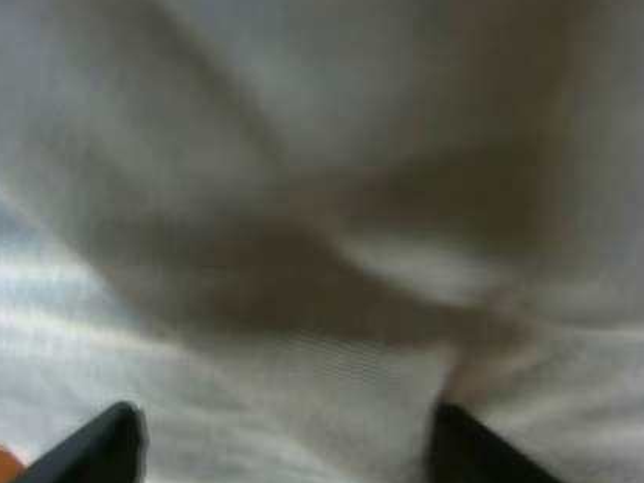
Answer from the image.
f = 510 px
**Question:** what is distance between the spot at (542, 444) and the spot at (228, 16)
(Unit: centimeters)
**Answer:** About 10.9 cm

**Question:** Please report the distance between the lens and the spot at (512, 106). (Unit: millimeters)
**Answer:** About 78 mm

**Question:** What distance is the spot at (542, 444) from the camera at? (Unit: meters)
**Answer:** About 0.115 m

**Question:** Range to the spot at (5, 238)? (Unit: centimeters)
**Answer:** About 10.7 cm

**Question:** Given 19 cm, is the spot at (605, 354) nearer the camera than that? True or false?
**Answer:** True

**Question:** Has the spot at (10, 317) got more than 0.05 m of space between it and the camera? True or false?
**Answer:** True

